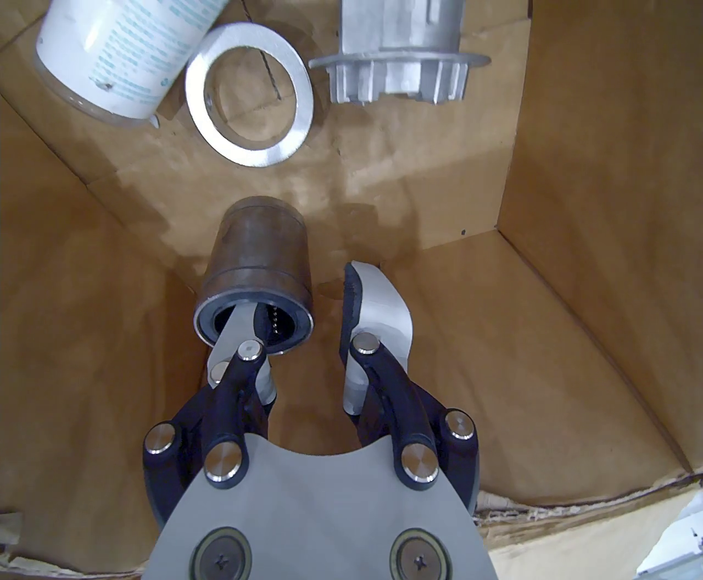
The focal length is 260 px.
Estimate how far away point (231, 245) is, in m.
0.124
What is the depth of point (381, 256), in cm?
18.7
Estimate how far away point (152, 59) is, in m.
0.079
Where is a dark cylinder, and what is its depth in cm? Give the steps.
Location: (260, 260)
Opposite edges: (207, 266), (310, 281)
Apparent span = sqrt((310 - 207)**2 + (281 - 266)**2) = 104 px
Real span ~ 4.7 cm
Depth = focal length * real span / apparent span = 260 * 4.7 / 104 = 11.8 cm
